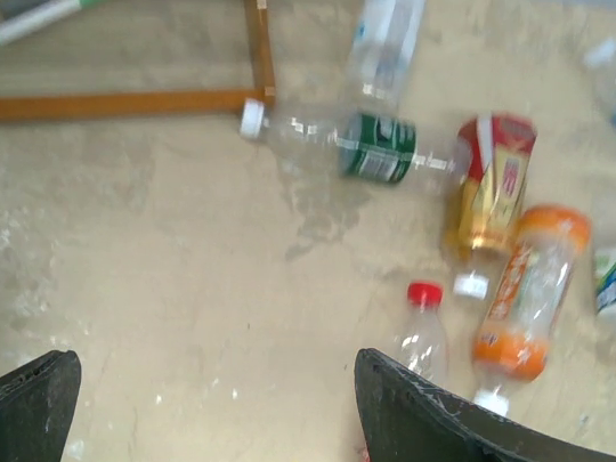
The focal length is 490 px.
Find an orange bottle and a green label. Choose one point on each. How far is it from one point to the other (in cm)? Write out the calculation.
Orange bottle: at (509, 353), depth ≈ 45.4 cm
Green label: at (379, 147), depth ≈ 45.8 cm
Gap across the image ≈ 22.6 cm
Depth gap = 45.8 - 45.4 = 0.4 cm
Straight-line distance = √(gap across the image² + depth gap²) = √(22.6² + 0.4²) = 22.6 cm
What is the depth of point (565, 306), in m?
0.54
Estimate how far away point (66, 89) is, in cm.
48.0
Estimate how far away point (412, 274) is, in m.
0.51
